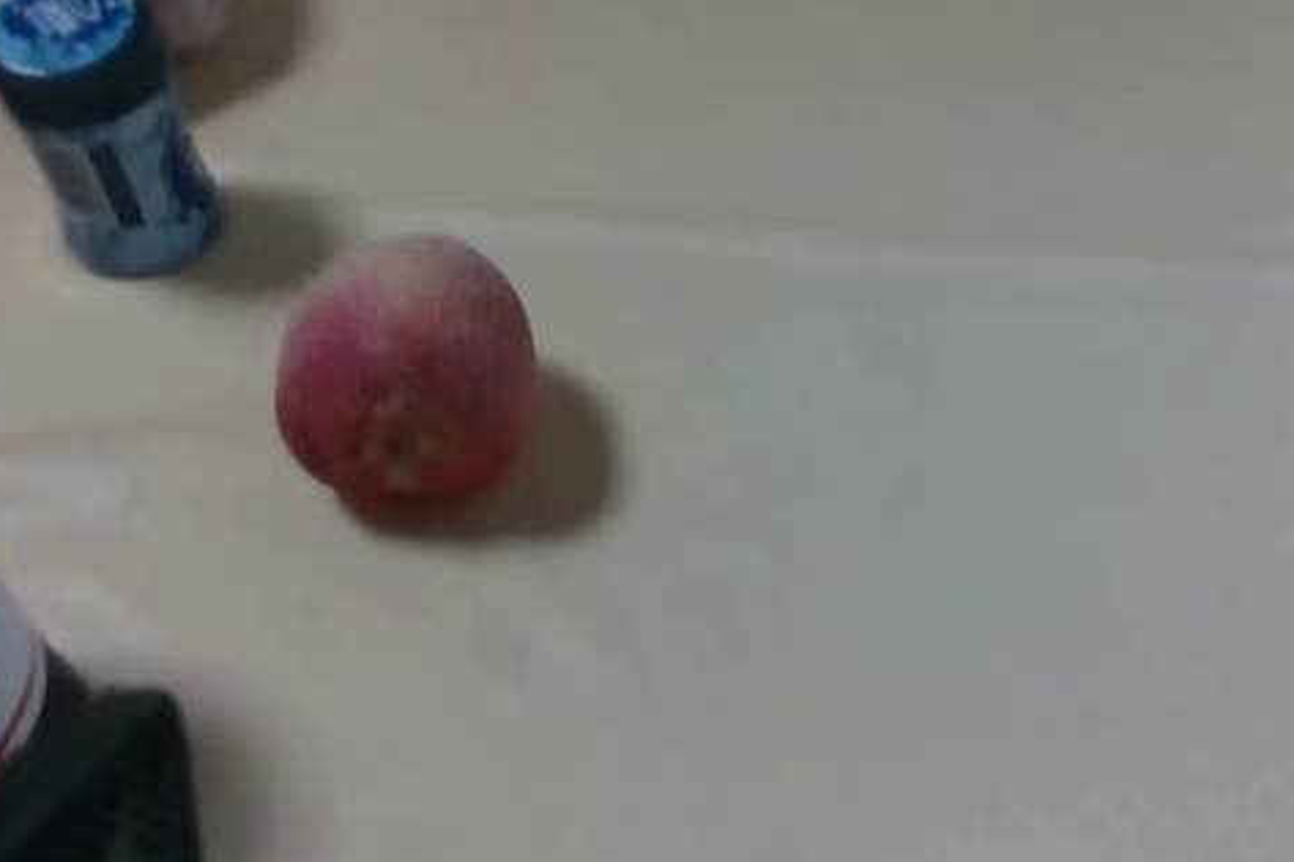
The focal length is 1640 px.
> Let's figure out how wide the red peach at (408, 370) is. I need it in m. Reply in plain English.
The true width of the red peach at (408, 370) is 0.068 m.
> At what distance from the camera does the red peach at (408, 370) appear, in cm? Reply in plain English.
In camera coordinates, the red peach at (408, 370) has a depth of 41.4 cm.
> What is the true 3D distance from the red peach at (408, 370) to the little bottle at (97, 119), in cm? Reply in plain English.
Taking depth into account, the red peach at (408, 370) and the little bottle at (97, 119) are 13.1 cm apart.
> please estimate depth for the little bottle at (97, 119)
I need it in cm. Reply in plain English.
From where the picture was taken, the little bottle at (97, 119) is about 46.5 cm away.
